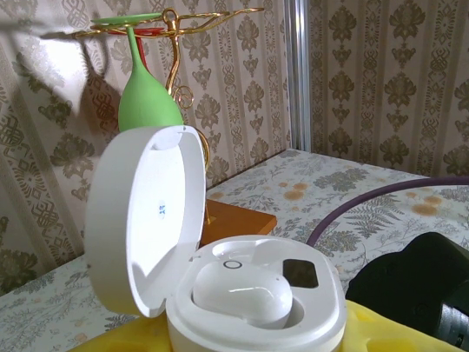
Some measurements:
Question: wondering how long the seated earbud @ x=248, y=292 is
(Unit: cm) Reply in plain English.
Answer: Measured end to end, the seated earbud @ x=248, y=292 is approximately 2.2 centimeters.

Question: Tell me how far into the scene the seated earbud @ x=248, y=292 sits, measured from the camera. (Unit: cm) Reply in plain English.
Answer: The depth at the seated earbud @ x=248, y=292 is 7.1 centimeters.

